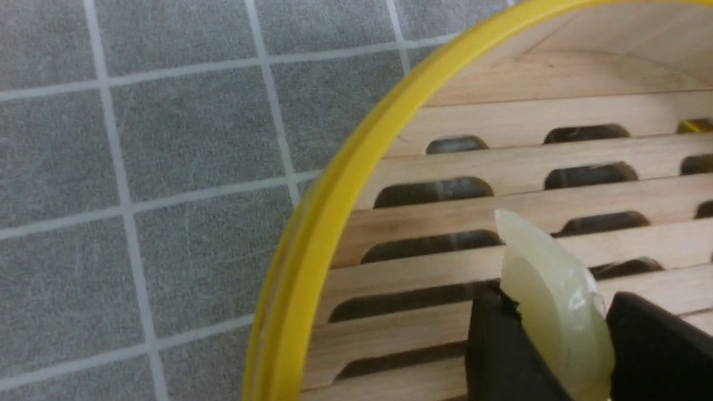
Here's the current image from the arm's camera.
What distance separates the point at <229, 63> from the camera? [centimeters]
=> 16.7 cm
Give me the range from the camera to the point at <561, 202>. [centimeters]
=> 15.8 cm
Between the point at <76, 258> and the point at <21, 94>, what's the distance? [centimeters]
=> 5.2 cm
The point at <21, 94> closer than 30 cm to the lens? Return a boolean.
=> True
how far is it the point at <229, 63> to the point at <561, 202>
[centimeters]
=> 11.6 cm
